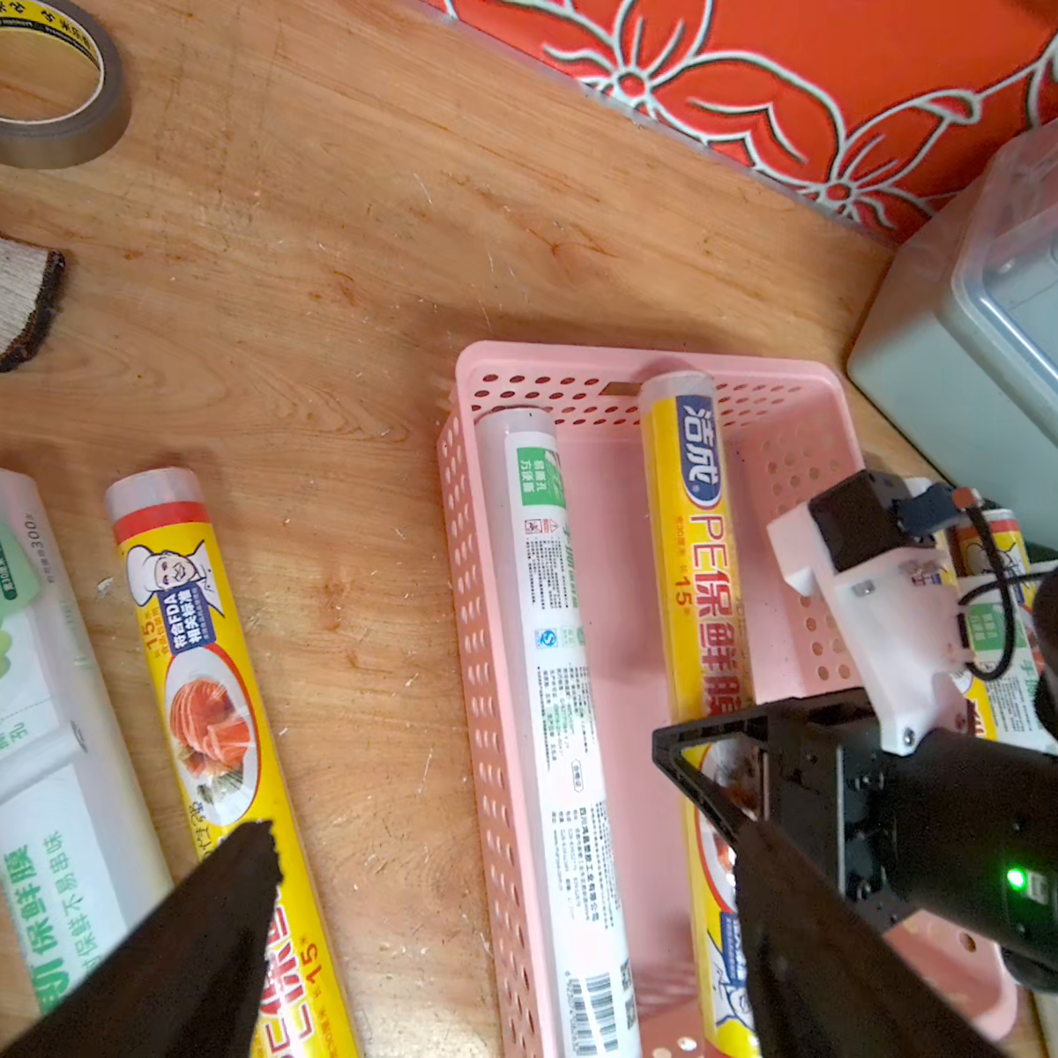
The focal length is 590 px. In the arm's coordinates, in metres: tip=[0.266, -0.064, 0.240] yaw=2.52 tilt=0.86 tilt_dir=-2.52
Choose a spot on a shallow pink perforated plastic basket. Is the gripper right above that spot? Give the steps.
Shallow pink perforated plastic basket: pixel (791, 443)
Spot straight below the gripper: (335, 769)
Offset right in the picture ≈ 0.276 m
Offset up in the picture ≈ 0.189 m
Picture right, in the arm's axes = (cos(yaw), sin(yaw)) = (cos(2.52), sin(2.52)) = (-0.813, 0.582)
Picture up, in the arm's axes = (-sin(yaw), cos(yaw)) = (-0.582, -0.813)
Move = offset right · picture right + offset up · picture up = 0.276 · (-0.813, 0.582) + 0.189 · (-0.582, -0.813) = (-0.334, 0.007) m
Goal = tip + move = (0.266, -0.064) + (-0.334, 0.007) = (-0.068, -0.057) m
Length of the move = √((-0.334)² + 0.007²) = 0.334 m
Lined up (within 0.02 m)? 0.334 ≥ 0.02, so no
